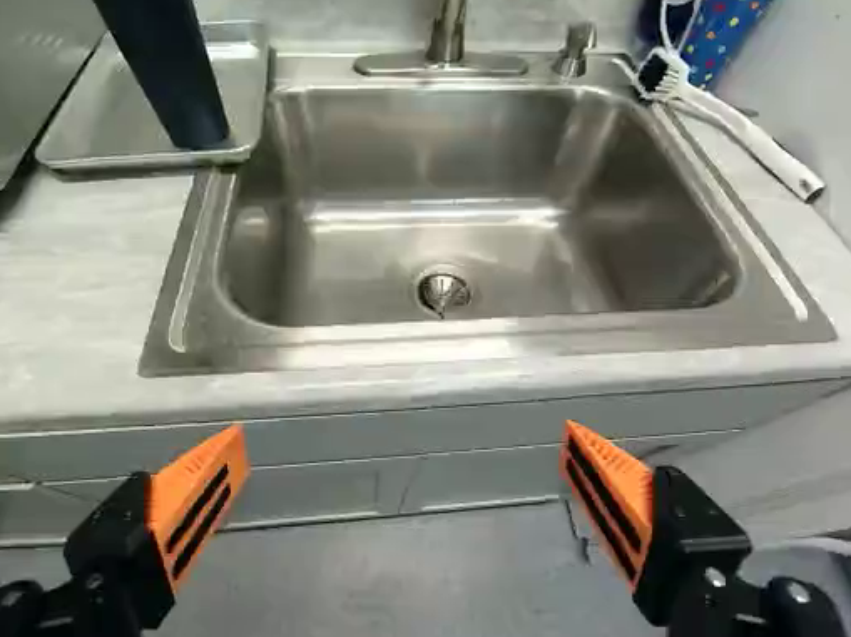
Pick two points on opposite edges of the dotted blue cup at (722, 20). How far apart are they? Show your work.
True size ~ 7.5 cm
Opposite edges: (698, 7), (748, 35)
Size in pixels = sqrt((748 - 698)**2 + (35 - 7)**2) = 57 px
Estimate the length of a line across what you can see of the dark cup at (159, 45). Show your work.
True size ~ 7.8 cm
Opposite edges: (127, 63), (197, 24)
Size in pixels = sqrt((197 - 127)**2 + (63 - 24)**2) = 80 px
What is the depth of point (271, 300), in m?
0.503
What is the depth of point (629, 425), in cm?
46.8
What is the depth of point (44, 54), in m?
0.439
